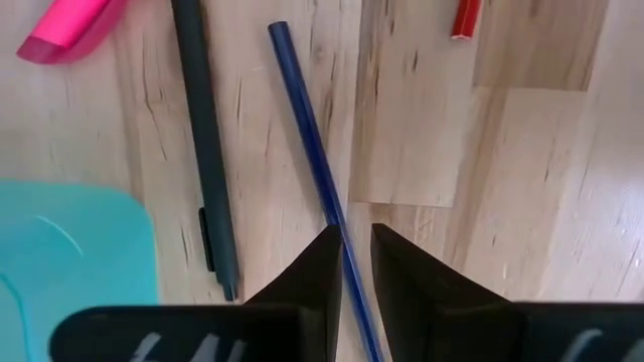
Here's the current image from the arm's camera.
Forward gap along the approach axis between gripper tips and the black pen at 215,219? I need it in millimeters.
25 mm from the fingertips.

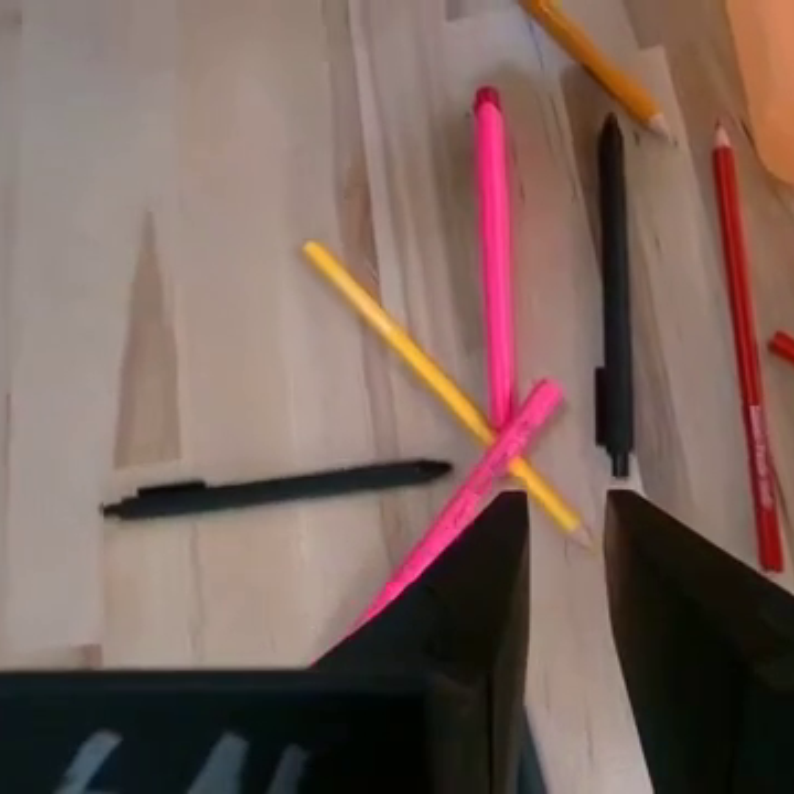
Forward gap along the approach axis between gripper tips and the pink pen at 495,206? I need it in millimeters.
197 mm from the fingertips.

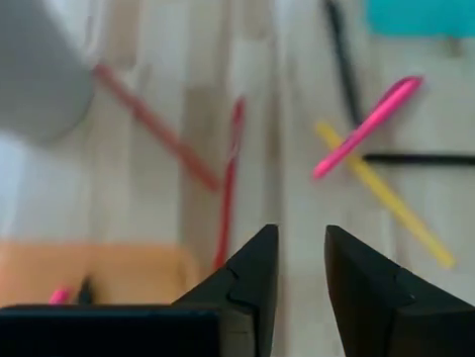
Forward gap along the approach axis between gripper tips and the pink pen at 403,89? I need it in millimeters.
203 mm from the fingertips.

